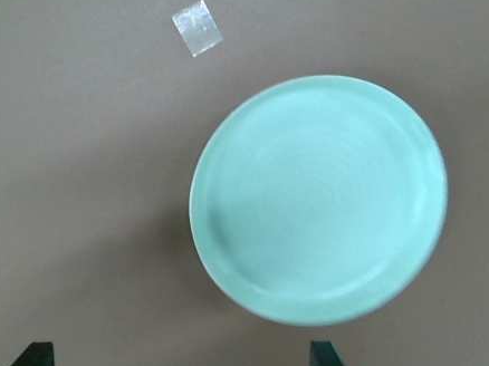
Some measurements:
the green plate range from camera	12.4 in.
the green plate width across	7.3 in.
